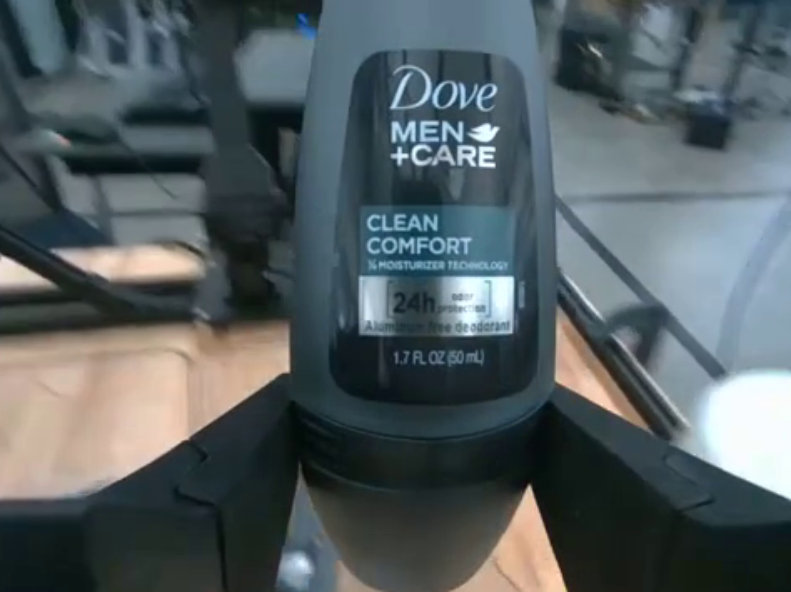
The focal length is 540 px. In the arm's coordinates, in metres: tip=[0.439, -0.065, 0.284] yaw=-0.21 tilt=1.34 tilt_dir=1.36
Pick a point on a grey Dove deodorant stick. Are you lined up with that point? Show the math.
Grey Dove deodorant stick: at (423, 250)
Spot straight below the gripper: (423, 395)
Error right in the picture ~ -0.003 m
Error up in the picture ~ -0.007 m, ignoring height (the point only appears above the landing spot because of the viewpoint)
Picture right, in the arm's axes = (cos(yaw), sin(yaw)) = (cos(-0.21), sin(-0.21)) = (0.978, -0.208)
Picture up, in the arm's axes = (-sin(yaw), cos(yaw)) = (0.208, 0.978)
Move = error right * picture right + error up * picture up = -0.003 * (0.978, -0.208) + (-0.007) * (0.208, 0.978) = (-0.004, -0.006) m
Goal = tip + move = (0.439, -0.065) + (-0.004, -0.006) = (0.435, -0.071) m
Distance to move = sqrt((-0.004)**2 + (-0.006)**2) = 0.007 m
Lined up (within 0.02 m)? 0.007 < 0.02, so yes
